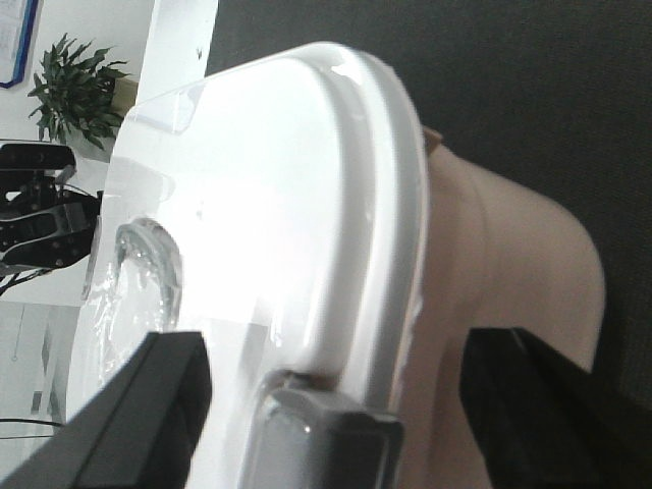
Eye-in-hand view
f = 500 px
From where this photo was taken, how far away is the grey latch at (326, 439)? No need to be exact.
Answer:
0.08 m.
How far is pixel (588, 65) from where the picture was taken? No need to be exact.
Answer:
0.22 m.
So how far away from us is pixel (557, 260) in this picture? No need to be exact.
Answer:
0.14 m.
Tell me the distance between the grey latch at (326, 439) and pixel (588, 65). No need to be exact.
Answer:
0.21 m.
